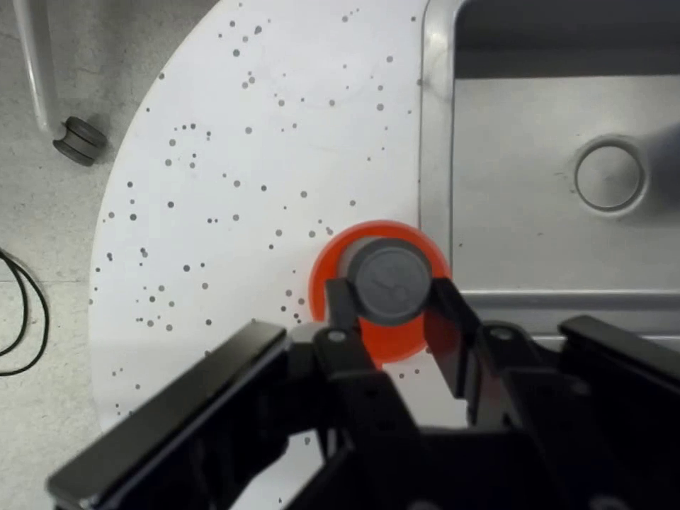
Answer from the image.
Query: Say the depth of the surface at 534,58.
Result: 0.311 m
Query: What is the depth value of the surface at 631,304?
Result: 0.321 m
Query: How far does the surface at 104,455 lie from the point of view of this shot?
Result: 0.081 m
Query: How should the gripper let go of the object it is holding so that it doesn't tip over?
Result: Keep it upright and steady, make sure it is resting on a stable surface, and then open the fingers slowly.
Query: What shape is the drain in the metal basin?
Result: The drain is round.
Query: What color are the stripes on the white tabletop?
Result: It has grey spots, not stripes.
